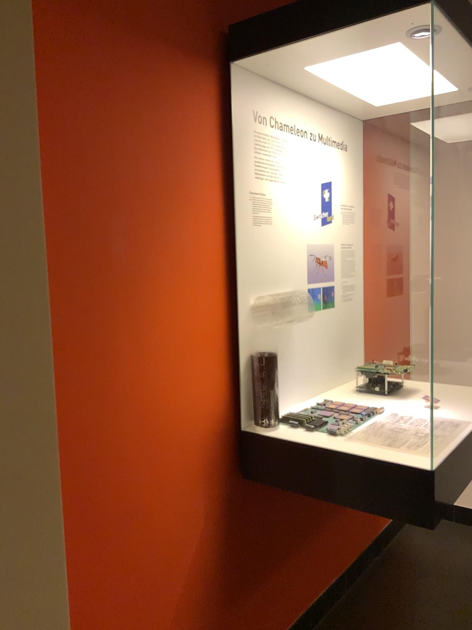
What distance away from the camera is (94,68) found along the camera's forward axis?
1.19m

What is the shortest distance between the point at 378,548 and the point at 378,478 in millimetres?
1402

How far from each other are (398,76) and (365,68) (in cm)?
12

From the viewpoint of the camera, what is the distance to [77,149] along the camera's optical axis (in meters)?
1.16

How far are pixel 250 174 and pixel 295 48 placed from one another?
38 cm

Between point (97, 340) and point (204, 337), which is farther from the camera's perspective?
point (204, 337)

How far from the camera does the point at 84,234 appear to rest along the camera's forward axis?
1.19 m

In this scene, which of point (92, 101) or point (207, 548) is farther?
point (207, 548)

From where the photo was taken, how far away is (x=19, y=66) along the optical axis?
93 centimetres

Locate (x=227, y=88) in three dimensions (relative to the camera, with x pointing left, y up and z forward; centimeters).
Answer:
(2, 65, 154)

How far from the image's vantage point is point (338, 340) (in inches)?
79.4

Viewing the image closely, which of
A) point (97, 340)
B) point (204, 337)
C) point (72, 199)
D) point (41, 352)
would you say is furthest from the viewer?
point (204, 337)

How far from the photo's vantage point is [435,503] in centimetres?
138

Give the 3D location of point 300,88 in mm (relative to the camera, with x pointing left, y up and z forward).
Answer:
(-216, 757, 1793)

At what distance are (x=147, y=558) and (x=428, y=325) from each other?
917mm

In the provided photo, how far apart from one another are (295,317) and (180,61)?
0.87 metres

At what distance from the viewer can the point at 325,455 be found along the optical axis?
4.82 ft

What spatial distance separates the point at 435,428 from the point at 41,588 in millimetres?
1109

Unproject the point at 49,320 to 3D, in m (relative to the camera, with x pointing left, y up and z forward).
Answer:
(0.36, -0.01, 1.03)

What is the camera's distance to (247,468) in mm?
1683

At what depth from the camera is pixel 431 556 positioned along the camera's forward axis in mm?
2524

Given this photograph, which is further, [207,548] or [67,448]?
[207,548]

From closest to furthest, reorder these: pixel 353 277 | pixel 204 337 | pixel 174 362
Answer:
1. pixel 174 362
2. pixel 204 337
3. pixel 353 277
